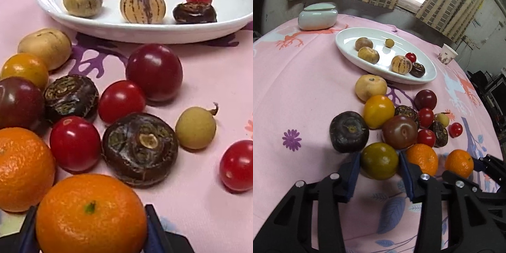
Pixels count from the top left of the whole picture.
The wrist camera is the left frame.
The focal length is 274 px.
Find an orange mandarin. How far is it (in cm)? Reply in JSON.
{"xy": [92, 227], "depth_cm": 9.1}
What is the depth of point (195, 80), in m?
0.20
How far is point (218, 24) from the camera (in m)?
0.19
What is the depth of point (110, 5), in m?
0.28
